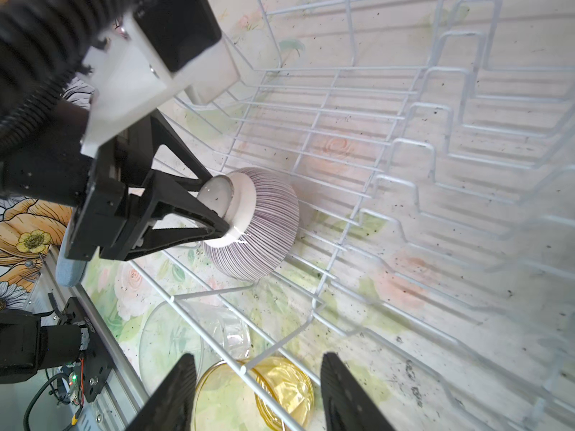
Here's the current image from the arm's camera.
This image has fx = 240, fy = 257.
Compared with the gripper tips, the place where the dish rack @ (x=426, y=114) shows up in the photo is higher.
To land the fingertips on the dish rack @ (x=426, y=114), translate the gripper 17.0cm to the right, 7.4cm up and 19.7cm forward.
